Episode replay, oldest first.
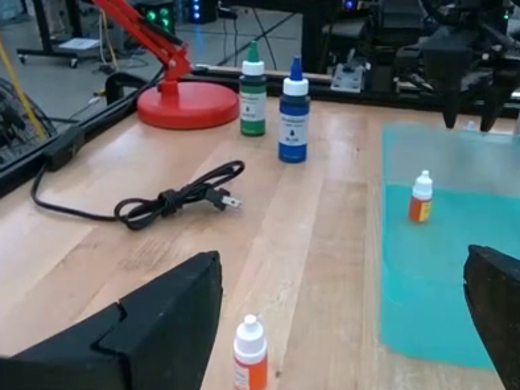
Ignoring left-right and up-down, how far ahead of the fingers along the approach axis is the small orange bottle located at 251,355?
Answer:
Roughly 9.7 centimetres
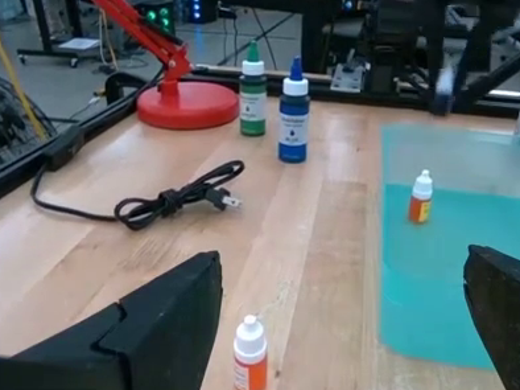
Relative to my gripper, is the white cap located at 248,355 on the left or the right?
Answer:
Left
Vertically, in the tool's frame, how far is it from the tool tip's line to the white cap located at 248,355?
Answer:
11.8 centimetres down
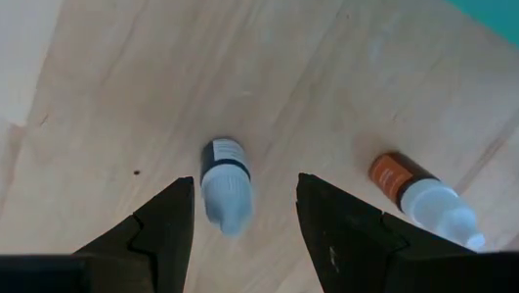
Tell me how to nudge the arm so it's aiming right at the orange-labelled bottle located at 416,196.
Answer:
6.5 centimetres right, 0.8 centimetres down
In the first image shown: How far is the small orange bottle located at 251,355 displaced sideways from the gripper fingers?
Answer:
3.8 centimetres left
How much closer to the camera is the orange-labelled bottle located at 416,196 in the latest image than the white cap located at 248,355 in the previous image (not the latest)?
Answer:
12.6 centimetres
